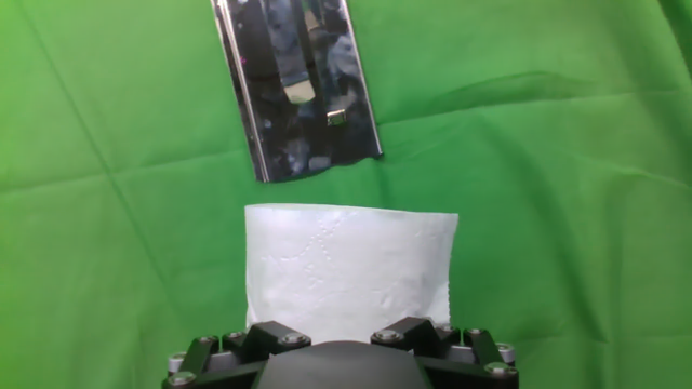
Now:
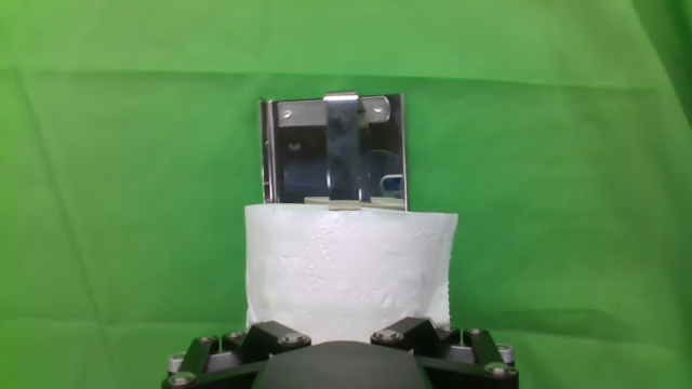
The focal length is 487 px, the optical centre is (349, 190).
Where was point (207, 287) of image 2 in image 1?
[190, 126]
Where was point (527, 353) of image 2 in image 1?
[482, 128]
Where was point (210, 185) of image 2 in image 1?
[176, 39]
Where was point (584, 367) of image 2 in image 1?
[540, 130]
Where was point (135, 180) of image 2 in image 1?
[116, 49]
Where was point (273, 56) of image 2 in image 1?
out of view
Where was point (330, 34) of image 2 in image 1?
out of view
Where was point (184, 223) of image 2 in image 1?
[161, 75]
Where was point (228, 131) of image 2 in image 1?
out of view
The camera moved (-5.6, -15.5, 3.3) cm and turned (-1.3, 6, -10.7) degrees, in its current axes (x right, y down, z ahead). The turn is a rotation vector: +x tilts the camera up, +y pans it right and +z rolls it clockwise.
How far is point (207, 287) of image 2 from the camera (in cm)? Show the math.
Same point in image 1: (190, 126)
Lens distortion: small
Without the rotation = (190, 126) rotated by (1.3, -6, 10.7) degrees = (148, 77)
Parallax in y = 77 − 287 = -210 px
Pixels from centre = 77 − 190 = -113 px
Depth = (focal length × move down − pixels from centre × move ahead) ÷ parallax = (487 × (-15.5) − (-113) × 3.3) ÷ (-210) = (-7548.5 − (-372.9)) ÷ (-210) = -7175.6 ÷ (-210) = 34.2 cm
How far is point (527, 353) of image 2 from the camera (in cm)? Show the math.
Same point in image 1: (482, 128)
Lens distortion: small
Without the rotation = (482, 128) rotated by (1.3, -6, 10.7) degrees = (439, 139)
Parallax in y = 139 − 353 = -214 px
Pixels from centre = 139 − 190 = -51 px
Depth = (focal length × move down − pixels from centre × move ahead) ÷ parallax = (487 × (-15.5) − (-51) × 3.3) ÷ (-214) = (-7548.5 − (-168.3)) ÷ (-214) = -7380.2 ÷ (-214) = 34.5 cm
